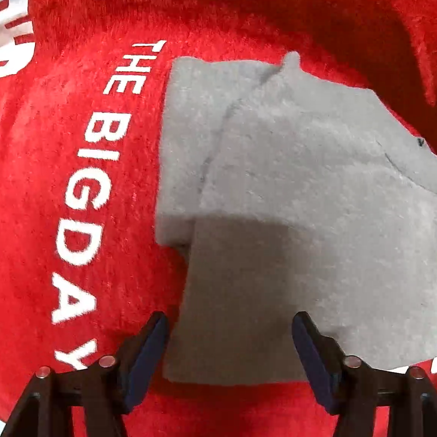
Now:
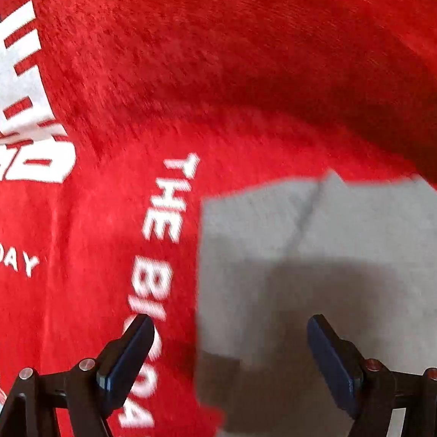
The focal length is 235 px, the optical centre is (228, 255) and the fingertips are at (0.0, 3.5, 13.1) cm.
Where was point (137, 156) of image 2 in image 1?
[103, 42]
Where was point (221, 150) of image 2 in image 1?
[190, 38]
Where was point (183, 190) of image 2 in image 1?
[149, 59]
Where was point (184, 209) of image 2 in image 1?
[149, 71]
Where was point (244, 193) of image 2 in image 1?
[210, 62]
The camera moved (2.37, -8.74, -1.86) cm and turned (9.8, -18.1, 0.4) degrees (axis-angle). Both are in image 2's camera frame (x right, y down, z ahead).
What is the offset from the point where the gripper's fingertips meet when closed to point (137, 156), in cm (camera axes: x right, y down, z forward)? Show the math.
In image 1: (103, 42)
Lens distortion: too large to triangulate
Estimated depth ≈ 23.5 cm
Right of the camera ≈ -10.3 cm
Down from the camera ≈ -11.2 cm
Offset = (right, down, depth) − fingertips = (-10.3, -11.2, 23.5) − (0.0, 3.5, 13.1) = (-10.3, -14.7, 10.4) cm
Between the fingers? no
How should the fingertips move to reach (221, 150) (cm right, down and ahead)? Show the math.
In image 1: (190, 38)
Lens distortion: too large to triangulate
Estimated depth ≈ 21.8 cm
Right of the camera ≈ -0.6 cm
Down from the camera ≈ -10.5 cm
Offset = (right, down, depth) − fingertips = (-0.6, -10.5, 21.8) − (0.0, 3.5, 13.1) = (-0.6, -14.0, 8.7) cm
Between the fingers? no
